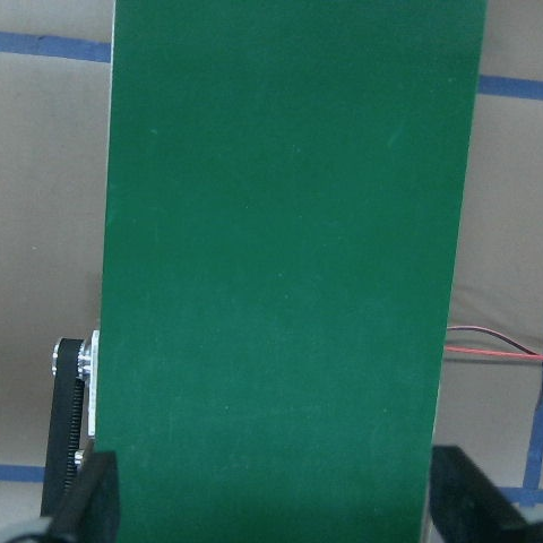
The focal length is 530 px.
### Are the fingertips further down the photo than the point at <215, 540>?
No.

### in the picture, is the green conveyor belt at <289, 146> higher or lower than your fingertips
Higher.

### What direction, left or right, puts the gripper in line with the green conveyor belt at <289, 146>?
Right.

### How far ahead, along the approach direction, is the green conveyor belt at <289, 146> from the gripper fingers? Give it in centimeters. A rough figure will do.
Approx. 7 centimeters.

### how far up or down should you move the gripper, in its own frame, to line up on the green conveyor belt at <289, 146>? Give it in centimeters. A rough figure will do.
10 centimeters up.

